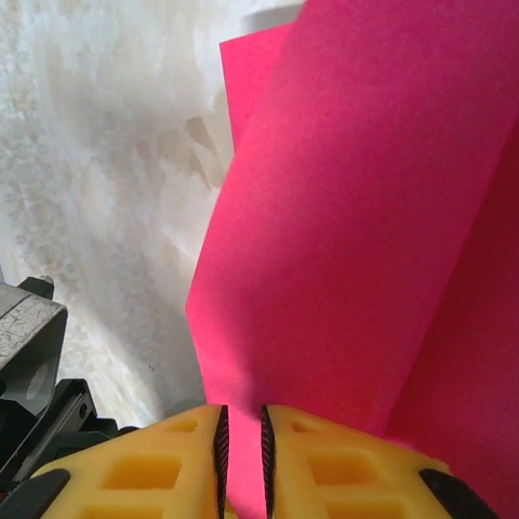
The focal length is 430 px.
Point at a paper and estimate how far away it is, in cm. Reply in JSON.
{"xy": [369, 148], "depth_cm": 7.4}
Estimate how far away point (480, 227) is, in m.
0.068
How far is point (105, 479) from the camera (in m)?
0.063
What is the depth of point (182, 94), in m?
0.122
